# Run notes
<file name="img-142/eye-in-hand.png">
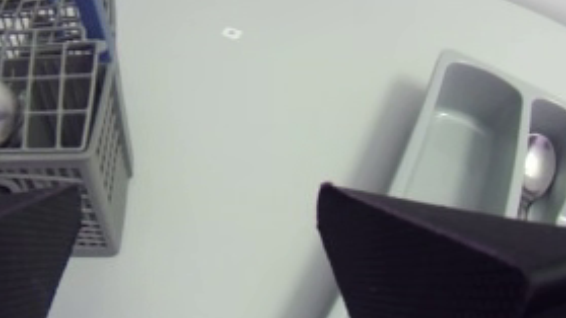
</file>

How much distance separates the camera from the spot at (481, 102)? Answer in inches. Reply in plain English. The depth is 15.3 inches.
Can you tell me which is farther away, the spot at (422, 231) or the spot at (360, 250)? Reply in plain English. That would be the spot at (360, 250).
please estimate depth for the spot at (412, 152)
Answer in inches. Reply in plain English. It's 12.3 inches away.
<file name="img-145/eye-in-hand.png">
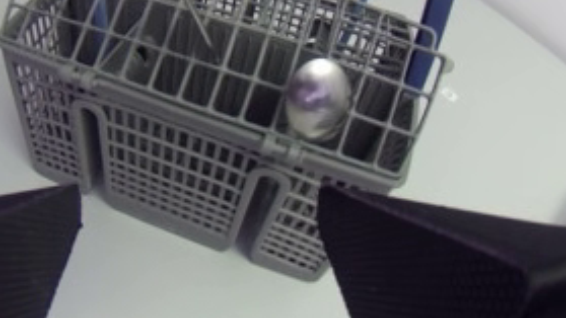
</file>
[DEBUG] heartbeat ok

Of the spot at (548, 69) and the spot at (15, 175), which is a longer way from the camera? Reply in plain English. Probably the spot at (548, 69).
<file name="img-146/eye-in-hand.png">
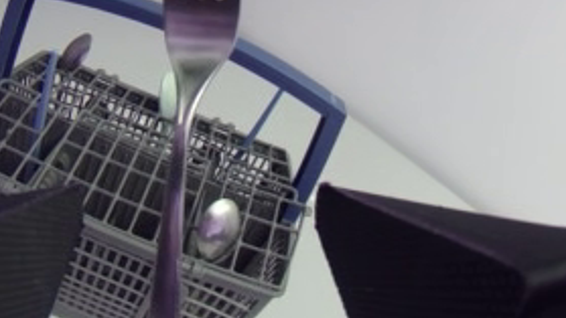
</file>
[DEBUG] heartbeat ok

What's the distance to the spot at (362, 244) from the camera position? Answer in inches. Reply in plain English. It's about 3.6 inches away.
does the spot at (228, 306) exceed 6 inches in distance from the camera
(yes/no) yes
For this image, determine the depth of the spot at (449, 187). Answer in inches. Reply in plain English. Somewhere near 29.9 inches.
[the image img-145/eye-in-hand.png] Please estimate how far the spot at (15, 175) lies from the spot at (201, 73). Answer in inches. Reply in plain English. Roughly 6.7 inches in a straight line.
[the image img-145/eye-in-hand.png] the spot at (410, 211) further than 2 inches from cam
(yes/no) yes
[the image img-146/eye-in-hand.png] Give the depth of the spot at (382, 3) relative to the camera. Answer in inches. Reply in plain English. About 28.1 inches from the camera.
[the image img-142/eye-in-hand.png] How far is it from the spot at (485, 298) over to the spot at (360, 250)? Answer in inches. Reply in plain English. That's roughly 1.5 inches.
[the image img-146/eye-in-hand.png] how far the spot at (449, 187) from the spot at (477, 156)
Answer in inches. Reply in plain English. approx 2.9 inches
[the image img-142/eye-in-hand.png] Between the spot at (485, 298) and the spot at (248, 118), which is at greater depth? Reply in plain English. I think the spot at (248, 118).
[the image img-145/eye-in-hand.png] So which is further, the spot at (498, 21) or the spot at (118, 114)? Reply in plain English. The spot at (498, 21), by depth.
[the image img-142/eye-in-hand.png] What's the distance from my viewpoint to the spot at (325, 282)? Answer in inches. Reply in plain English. 12.1 inches, roughly.
